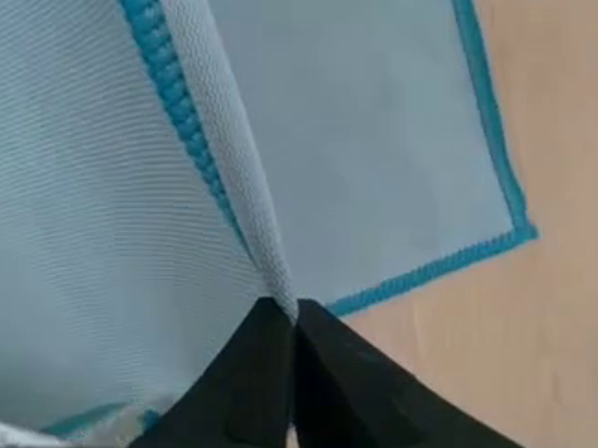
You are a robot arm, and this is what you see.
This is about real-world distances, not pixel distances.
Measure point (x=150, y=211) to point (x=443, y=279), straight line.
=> 101 mm
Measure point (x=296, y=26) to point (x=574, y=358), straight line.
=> 155 mm
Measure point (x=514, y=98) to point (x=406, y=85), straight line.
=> 39 mm
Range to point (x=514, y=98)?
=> 199 mm
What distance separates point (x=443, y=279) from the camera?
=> 202 mm
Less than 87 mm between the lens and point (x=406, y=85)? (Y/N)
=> N
